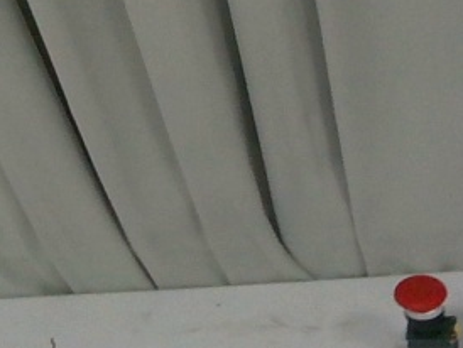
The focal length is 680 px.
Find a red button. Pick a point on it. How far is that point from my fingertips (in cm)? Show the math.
Where the fingertips would meet: at (213, 248), depth ~ 10.0 cm
Red button: at (419, 293), depth ~ 50.1 cm
Forward = object depth - fingertip depth = 50.1 - 10.0 = 40.1 cm
Right of the fingertips ~ 18.6 cm
Down from the fingertips ~ 12.4 cm
Distance = sqrt(forward**2 + right**2 + down**2) = sqrt(40.1**2 + 18.6**2 + 12.4**2) = 45.9 cm
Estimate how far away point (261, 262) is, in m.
0.67
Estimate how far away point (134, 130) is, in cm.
62.9
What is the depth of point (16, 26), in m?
0.62
